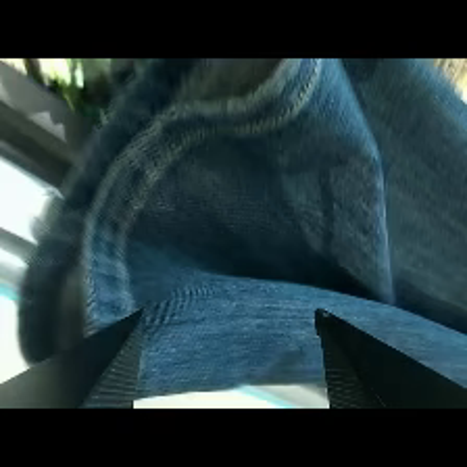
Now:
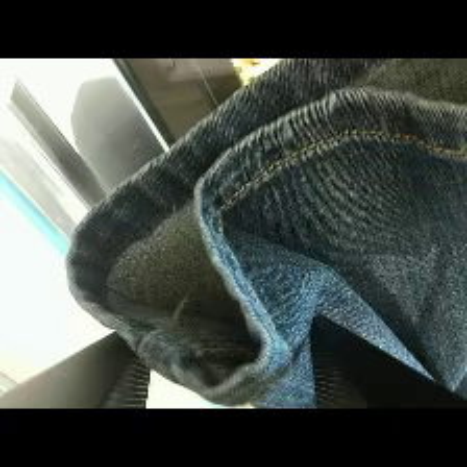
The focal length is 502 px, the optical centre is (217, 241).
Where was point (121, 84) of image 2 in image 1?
[11, 169]
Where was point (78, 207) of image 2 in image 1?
[22, 265]
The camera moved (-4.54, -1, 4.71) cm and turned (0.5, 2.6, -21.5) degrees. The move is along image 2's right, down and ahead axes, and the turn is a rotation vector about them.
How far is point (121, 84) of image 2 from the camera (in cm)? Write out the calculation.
In image 1: (11, 169)
Lens distortion: small
With the camera's turn undone = (11, 169) rotated by (-0.5, -2.6, 21.5) degrees = (26, 96)
Shift in x = 26 − 121 = -95 px
Pixels from centre = 26 − 217 = -191 px
Depth = (focal length × move right − pixels from centre × move ahead) / shift = (502 × (-4.54) − (-191) × 4.71) / (-95) = (-2279.08 − (-899.61)) / (-95) = -1379.47 / (-95) = 14.5 cm
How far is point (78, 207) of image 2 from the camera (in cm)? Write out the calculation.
In image 1: (22, 265)
Lens distortion: small
With the camera's turn undone = (22, 265) rotated by (-0.5, -2.6, 21.5) degrees = (0, 191)
Shift in x = 0 − 78 = -78 px
Pixels from centre = 0 − 217 = -217 px
Depth = (focal length × move right − pixels from centre × move ahead) / shift = (502 × (-4.54) − (-217) × 4.71) / (-78) = (-2279.08 − (-1022.07)) / (-78) = -1257.01 / (-78) = 16.1 cm
